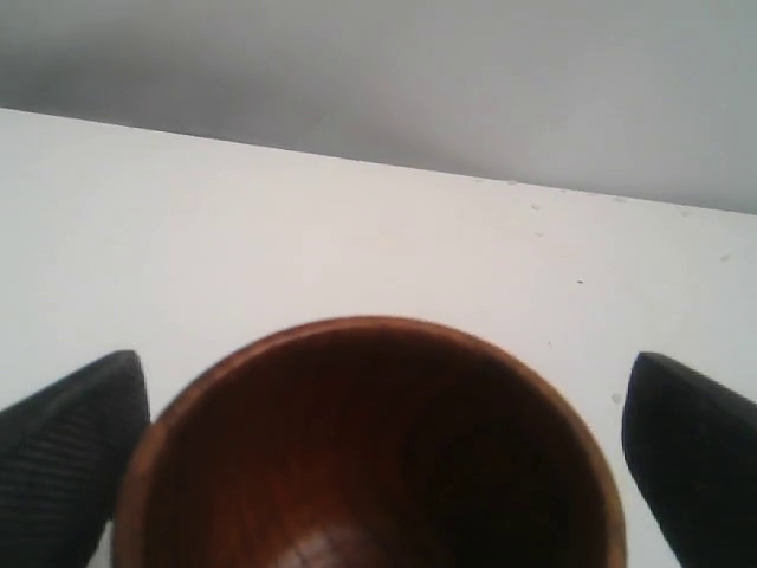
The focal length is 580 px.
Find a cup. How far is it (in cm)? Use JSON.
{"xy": [366, 463], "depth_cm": 11.8}
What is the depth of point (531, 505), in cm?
9.7
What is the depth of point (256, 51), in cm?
36.3
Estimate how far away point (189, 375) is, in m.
0.198
